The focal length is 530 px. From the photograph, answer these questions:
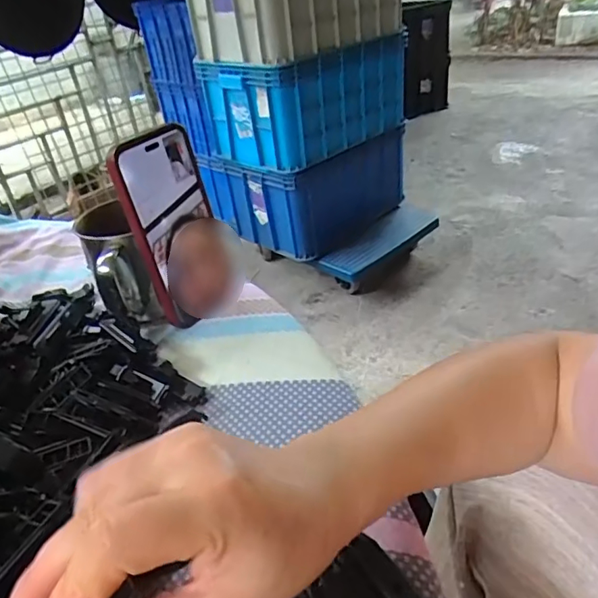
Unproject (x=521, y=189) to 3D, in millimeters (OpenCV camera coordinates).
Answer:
(1046, -515, 2508)

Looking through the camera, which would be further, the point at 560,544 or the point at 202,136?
the point at 202,136

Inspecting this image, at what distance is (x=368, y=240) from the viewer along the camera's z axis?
1.975 metres

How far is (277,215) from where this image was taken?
72.13 inches

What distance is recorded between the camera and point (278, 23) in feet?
4.804

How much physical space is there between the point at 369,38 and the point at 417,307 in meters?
0.899

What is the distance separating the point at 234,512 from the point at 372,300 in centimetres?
167.1

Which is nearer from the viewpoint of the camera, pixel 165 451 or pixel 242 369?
pixel 165 451

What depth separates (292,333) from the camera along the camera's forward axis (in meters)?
0.438

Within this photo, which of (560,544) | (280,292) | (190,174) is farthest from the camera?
(280,292)

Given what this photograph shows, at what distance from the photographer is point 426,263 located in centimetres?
204.6

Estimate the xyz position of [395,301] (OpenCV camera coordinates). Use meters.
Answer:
(0.327, 0.009, 1.811)

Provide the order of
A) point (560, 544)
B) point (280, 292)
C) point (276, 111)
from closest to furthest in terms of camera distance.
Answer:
point (560, 544) < point (276, 111) < point (280, 292)

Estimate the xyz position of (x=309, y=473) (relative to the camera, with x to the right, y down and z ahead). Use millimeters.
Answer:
(4, 73, 225)

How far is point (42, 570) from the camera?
17.8 centimetres

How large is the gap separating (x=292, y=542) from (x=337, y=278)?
1.660 m

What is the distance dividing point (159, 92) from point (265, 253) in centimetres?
103.4

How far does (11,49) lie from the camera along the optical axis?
94.79 inches

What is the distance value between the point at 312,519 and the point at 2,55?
2858 mm

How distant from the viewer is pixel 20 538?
0.262 m

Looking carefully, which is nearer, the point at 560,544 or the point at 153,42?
the point at 560,544

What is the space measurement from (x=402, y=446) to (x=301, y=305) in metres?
1.630

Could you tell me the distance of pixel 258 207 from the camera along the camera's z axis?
1.897m
